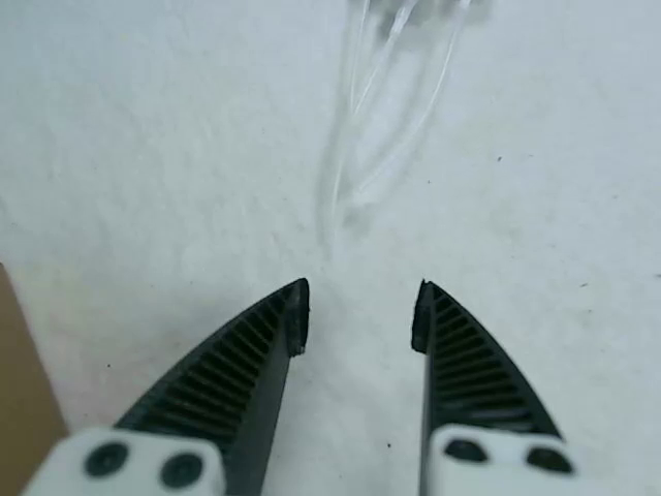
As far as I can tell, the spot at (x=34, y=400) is 0.169 meters from the camera.
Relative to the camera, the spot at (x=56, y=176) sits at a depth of 0.209 meters.
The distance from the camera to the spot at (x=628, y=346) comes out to 0.169 meters.
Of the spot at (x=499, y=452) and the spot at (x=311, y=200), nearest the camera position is the spot at (x=499, y=452).
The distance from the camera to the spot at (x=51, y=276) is 0.196 meters.
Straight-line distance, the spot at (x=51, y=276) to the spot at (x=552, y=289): 0.202 meters.
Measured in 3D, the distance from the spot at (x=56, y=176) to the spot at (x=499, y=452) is 0.213 meters.
